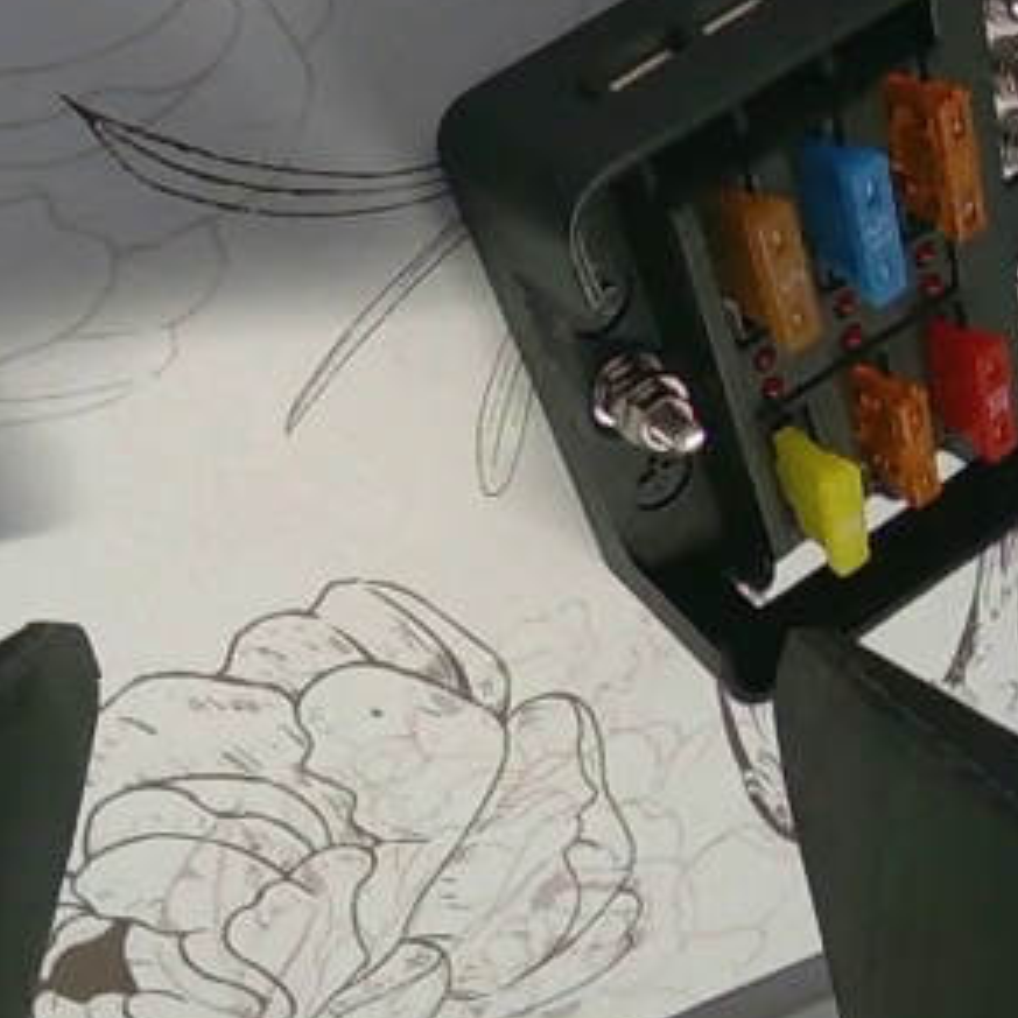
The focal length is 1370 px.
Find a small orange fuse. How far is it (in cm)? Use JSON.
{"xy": [897, 432], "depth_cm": 17.2}
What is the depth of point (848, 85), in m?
0.154
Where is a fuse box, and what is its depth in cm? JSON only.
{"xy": [834, 309], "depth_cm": 16.7}
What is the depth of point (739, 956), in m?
0.280
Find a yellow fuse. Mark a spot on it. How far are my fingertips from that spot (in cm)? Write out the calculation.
Where the fingertips would meet: pixel (385, 652), depth ≈ 15.0 cm
Yellow fuse: pixel (827, 491), depth ≈ 16.9 cm
Forward = object depth − fingertip depth = 16.9 − 15.0 = 1.9 cm
Right of the fingertips ≈ 5.4 cm
Down from the fingertips ≈ -1.7 cm
Distance = √(forward² + right² + down²) = √(1.9² + 5.4² + (-1.7)²) = 6.0 cm
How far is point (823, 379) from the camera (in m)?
0.172
